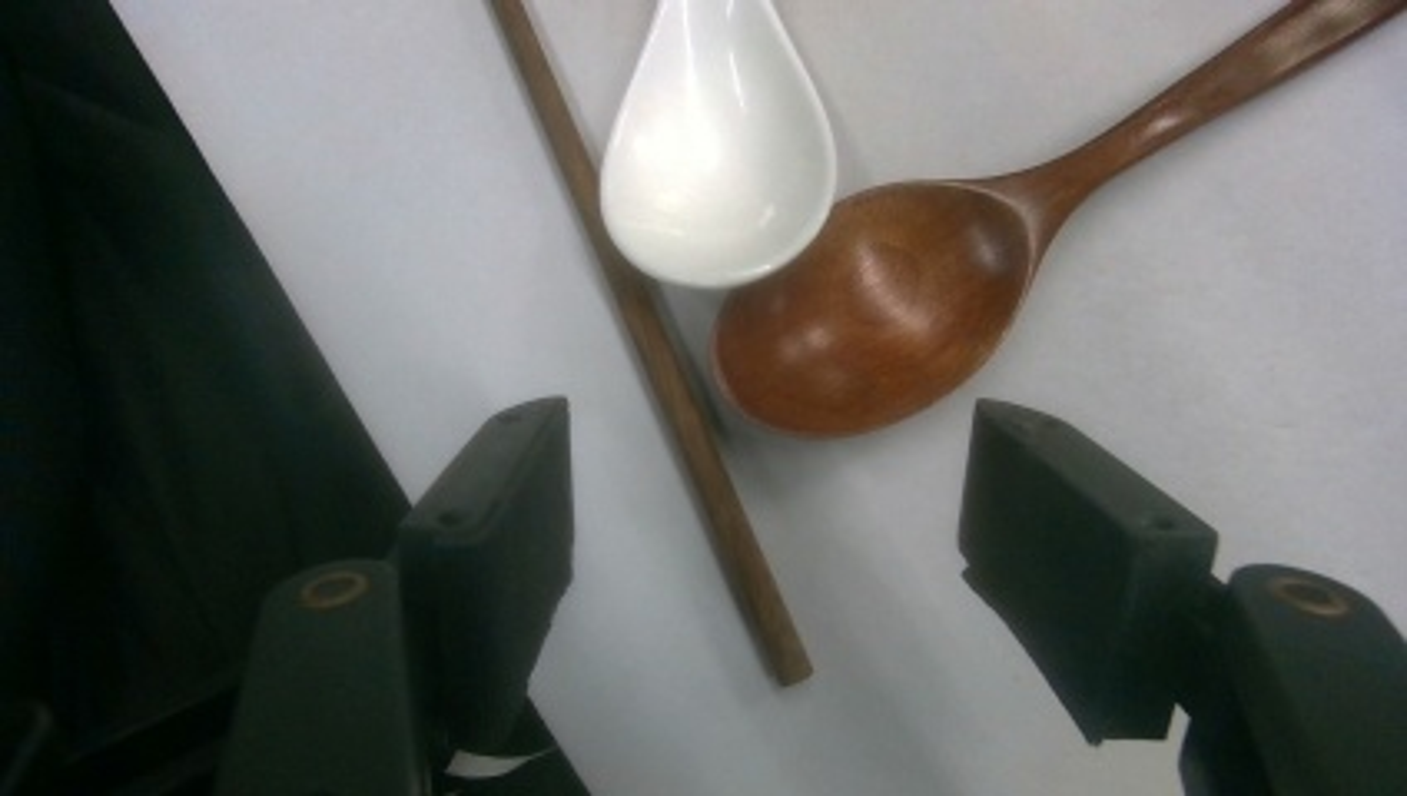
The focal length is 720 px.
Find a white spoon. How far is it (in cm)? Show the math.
Position in the image: (721, 150)
Endpoints: (608, 144), (831, 144)
Size in the image = 831 - 608 = 223 px
True size ~ 4.1 cm
Depth = focal length * true size / size in the image = 720 * 4.1 / 223 = 13.2 cm
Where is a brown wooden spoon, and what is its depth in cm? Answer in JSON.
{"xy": [851, 339], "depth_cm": 12.2}
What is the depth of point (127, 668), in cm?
17.4
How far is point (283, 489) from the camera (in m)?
0.171
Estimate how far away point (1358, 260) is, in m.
0.149
